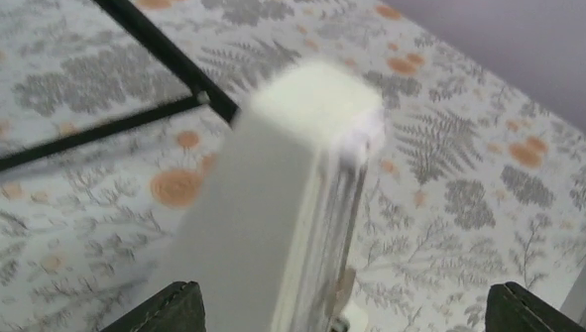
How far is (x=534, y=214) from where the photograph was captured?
1.333 ft

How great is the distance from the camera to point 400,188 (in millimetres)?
392

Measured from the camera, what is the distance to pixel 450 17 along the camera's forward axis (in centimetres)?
69.0

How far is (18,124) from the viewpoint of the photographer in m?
0.354

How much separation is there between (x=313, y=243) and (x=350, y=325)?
11.0cm

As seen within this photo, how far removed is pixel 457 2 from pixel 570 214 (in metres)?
0.409

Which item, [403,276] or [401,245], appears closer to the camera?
[403,276]

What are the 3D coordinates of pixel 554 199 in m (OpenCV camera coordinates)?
(0.279, 0.036, 0.430)

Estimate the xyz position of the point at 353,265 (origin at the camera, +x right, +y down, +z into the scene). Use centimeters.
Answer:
(4.6, 7.4, 32.3)

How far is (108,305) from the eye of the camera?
267 mm

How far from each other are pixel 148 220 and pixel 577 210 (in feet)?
1.370

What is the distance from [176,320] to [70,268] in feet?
0.747

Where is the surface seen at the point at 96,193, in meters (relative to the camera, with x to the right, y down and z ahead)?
(-0.139, 0.019, 0.322)

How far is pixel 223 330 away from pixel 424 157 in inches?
13.07

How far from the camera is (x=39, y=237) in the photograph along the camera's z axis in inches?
11.42

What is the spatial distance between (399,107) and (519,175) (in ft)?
0.504

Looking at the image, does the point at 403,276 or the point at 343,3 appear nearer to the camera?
the point at 403,276

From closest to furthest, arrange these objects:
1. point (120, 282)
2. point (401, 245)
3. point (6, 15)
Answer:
point (120, 282) → point (401, 245) → point (6, 15)

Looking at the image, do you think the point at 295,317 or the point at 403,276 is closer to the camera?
the point at 295,317

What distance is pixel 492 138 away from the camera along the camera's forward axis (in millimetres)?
487

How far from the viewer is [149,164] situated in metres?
0.353

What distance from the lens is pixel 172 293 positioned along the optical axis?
87mm

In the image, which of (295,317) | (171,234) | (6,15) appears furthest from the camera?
(6,15)
